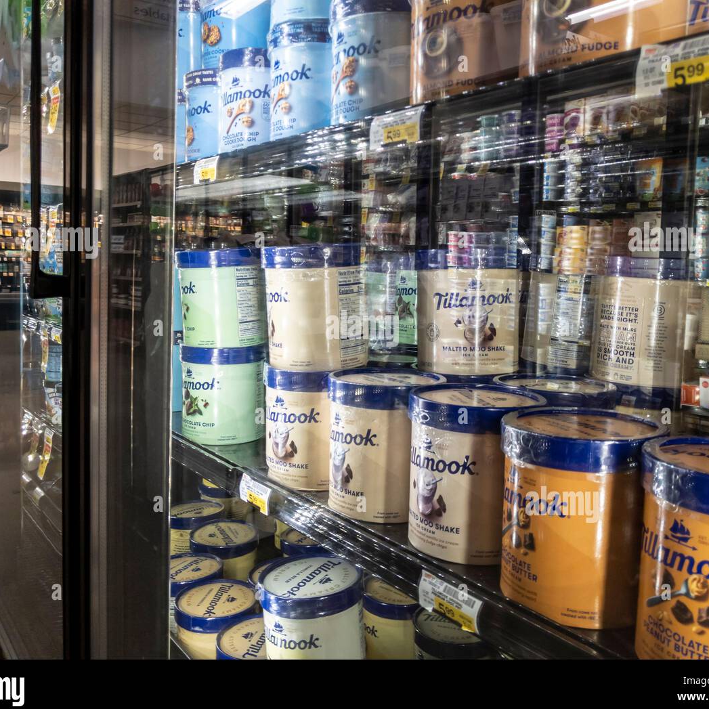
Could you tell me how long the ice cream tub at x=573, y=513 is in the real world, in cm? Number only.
17.2
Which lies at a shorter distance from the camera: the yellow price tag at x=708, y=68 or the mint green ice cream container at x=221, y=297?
yellow price tag
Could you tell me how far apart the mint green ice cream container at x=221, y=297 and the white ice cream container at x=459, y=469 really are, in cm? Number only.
45.6
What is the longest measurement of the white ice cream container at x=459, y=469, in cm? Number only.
15.9
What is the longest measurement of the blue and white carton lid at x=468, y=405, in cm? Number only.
12.4
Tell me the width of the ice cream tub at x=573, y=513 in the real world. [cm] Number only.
10.7
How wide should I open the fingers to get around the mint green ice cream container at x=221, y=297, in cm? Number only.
12.4
